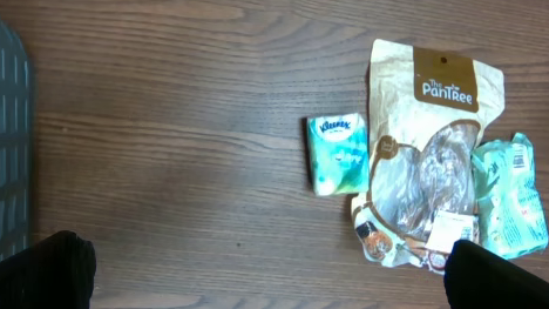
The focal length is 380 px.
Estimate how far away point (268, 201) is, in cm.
38.1
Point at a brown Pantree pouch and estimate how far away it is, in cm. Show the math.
Location: (436, 91)
Edge pixels: (413, 263), (441, 51)
Size in pixels = √((441 − 413)² + (263 − 51)²) = 214 px
Real size ≈ 22.0 cm
Distance from the camera = focal length × real size ÷ size in pixels = 380 × 22.0 ÷ 214 = 39.1 cm
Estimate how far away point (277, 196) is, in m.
0.38
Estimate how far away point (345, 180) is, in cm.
36.2
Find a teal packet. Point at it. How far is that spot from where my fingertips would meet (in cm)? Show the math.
Where the fingertips would meet: at (262, 254), depth ≈ 9.5 cm
Teal packet: at (510, 207), depth ≈ 39.2 cm
Ahead = object depth − fingertip depth = 39.2 − 9.5 = 29.7 cm
Right of the fingertips ≈ 25.5 cm
Down from the fingertips ≈ 5.7 cm
Straight-line distance = √(ahead² + right² + down²) = √(29.7² + 25.5² + 5.7²) = 39.6 cm
